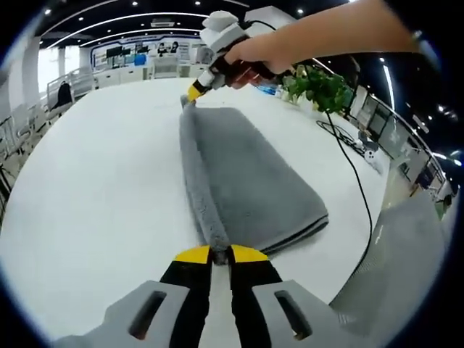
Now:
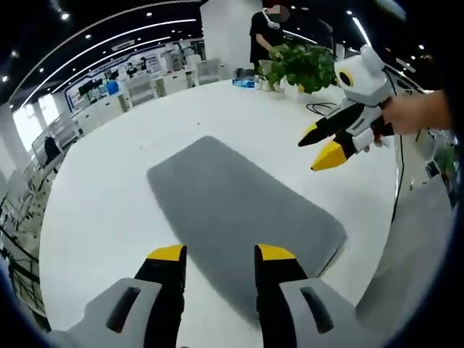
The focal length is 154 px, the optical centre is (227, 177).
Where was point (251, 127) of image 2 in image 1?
[267, 117]
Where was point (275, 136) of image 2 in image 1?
[286, 128]
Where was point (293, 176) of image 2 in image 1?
[298, 155]
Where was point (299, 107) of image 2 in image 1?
[310, 120]
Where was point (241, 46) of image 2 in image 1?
hidden
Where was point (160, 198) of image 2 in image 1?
[180, 134]
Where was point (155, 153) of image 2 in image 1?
[180, 108]
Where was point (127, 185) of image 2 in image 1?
[148, 120]
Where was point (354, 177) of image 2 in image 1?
[348, 176]
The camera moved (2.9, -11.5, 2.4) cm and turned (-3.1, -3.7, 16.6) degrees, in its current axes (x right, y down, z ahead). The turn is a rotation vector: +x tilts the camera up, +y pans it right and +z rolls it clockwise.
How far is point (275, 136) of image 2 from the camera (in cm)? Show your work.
Match in image 1: (286, 128)
Lens distortion: too large to triangulate
Depth by eye ≈ 39.6 cm
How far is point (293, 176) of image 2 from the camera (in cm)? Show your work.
Match in image 1: (298, 155)
Lens distortion: too large to triangulate
Depth by eye ≈ 29.0 cm
